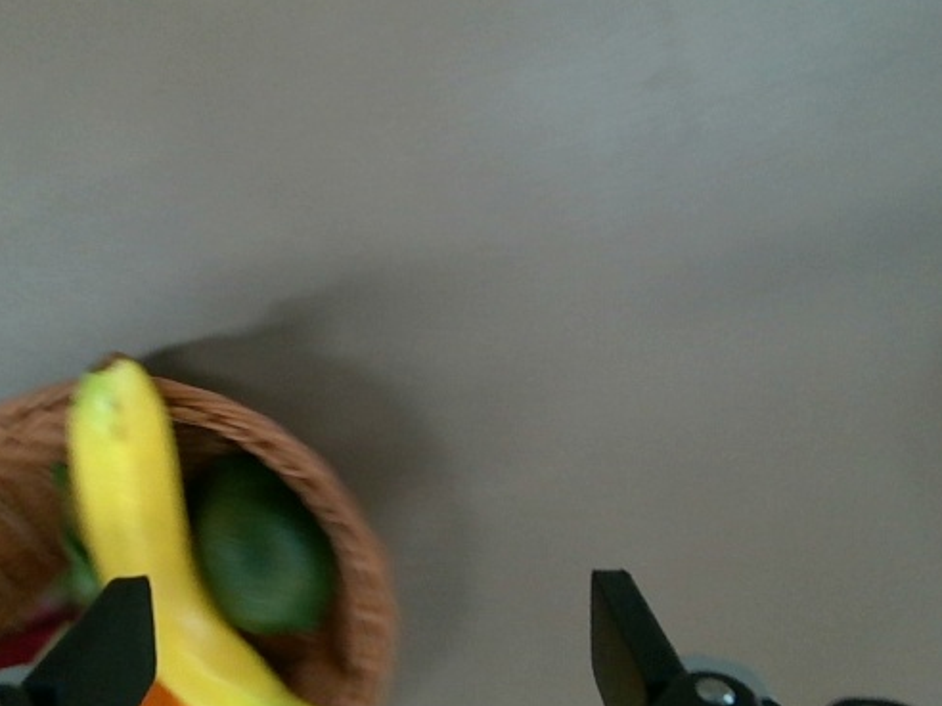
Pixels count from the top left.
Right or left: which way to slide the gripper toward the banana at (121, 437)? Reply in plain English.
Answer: For alignment with the banana, the direction of travel is left.
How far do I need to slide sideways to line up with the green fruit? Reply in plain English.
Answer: Laterally, the green fruit lies away from the gripper tips by 60 mm left.
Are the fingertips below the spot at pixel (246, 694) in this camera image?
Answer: No.
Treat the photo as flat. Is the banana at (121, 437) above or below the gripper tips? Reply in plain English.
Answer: In the photo, the banana at (121, 437) is above the gripper tips.
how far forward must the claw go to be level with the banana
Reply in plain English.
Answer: Counting only the direction the gripper points, the banana is ahead of the jaw tips by 144 mm.
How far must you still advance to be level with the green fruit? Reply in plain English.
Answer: Depth-wise, along the approach, the green fruit lies in front of the fingers by 177 mm.
